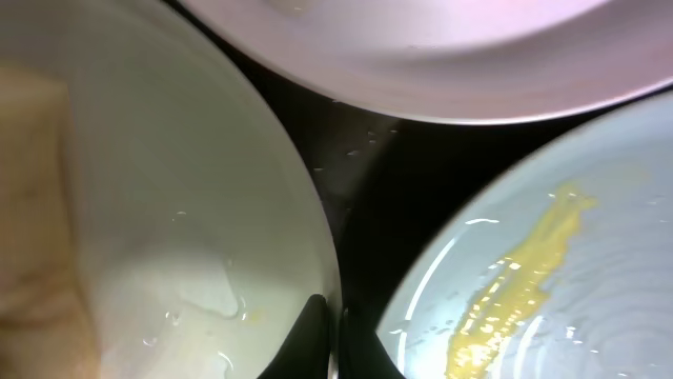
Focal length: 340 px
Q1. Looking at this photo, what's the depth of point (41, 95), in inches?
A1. Looks like 3.8 in.

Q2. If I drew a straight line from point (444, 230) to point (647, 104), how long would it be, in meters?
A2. Around 0.062 m, point to point.

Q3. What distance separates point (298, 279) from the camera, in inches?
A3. It's 4.3 in away.

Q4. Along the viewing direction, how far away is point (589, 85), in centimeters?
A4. 8.8 cm.

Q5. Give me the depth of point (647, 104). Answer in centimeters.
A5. Estimated at 9.0 cm.

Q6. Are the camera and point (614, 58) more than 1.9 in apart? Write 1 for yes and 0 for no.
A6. 1

